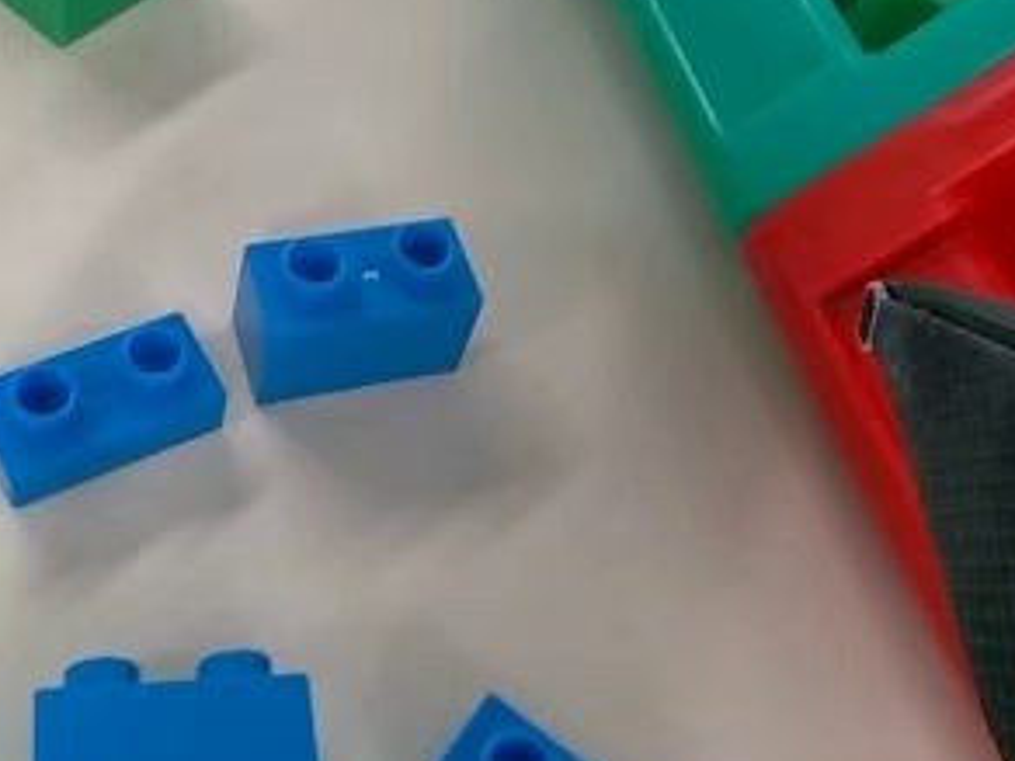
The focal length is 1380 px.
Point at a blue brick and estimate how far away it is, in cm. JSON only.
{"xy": [342, 307], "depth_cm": 20.1}
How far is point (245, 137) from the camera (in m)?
0.256
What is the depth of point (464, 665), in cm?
19.5
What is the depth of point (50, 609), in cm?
19.4
